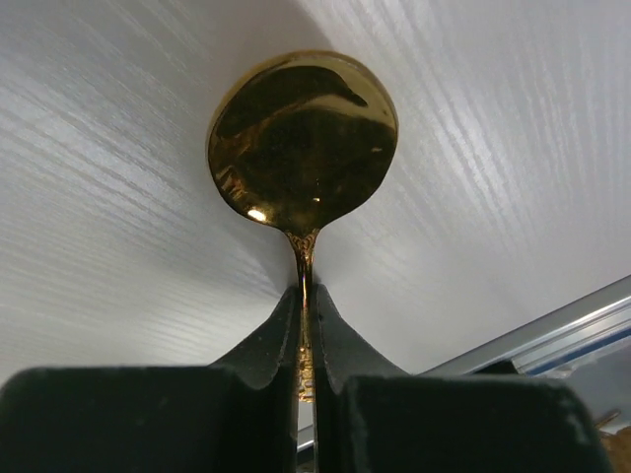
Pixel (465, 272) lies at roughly 16.7 cm from the camera.
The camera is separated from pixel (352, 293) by 15.9 cm.
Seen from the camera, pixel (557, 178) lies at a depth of 13.4 cm.
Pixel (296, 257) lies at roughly 12.6 cm from the camera.
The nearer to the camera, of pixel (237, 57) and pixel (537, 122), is pixel (237, 57).
